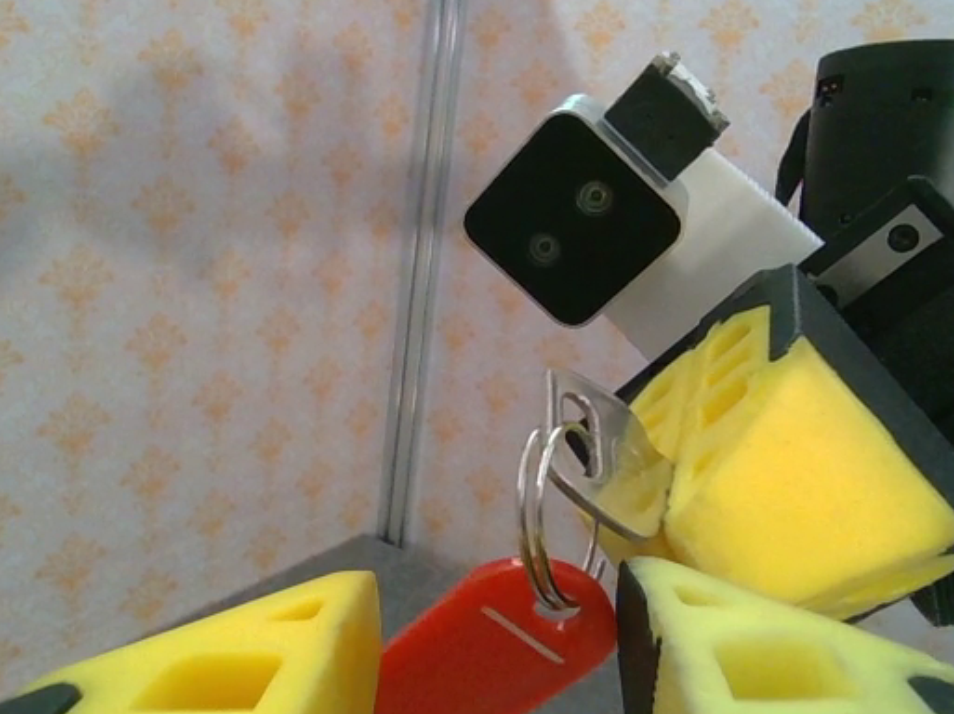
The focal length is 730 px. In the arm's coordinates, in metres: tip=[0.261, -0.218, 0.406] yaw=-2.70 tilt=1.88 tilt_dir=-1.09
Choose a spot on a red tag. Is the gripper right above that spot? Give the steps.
Red tag: pixel (482, 659)
Spot straight below the gripper: (501, 634)
Error right in the picture: about -0.002 m
Error up in the picture: about -0.004 m
Picture right, in the arm's axes = (cos(yaw), sin(yaw)) = (cos(-2.70), sin(-2.70)) = (-0.904, -0.427)
Picture up, in the arm's axes = (-sin(yaw), cos(yaw)) = (0.427, -0.904)
Move = error right * picture right + error up * picture up = -0.002 * (-0.904, -0.427) + (-0.004) * (0.427, -0.904) = (0.000, 0.004) m
Goal = tip + move = (0.261, -0.218) + (0.000, 0.004) = (0.261, -0.214) m
Distance to move = sqrt(0.000^2 + 0.004^2) = 0.004 m
Lined up (within 0.02 m)? 0.004 < 0.02, so yes
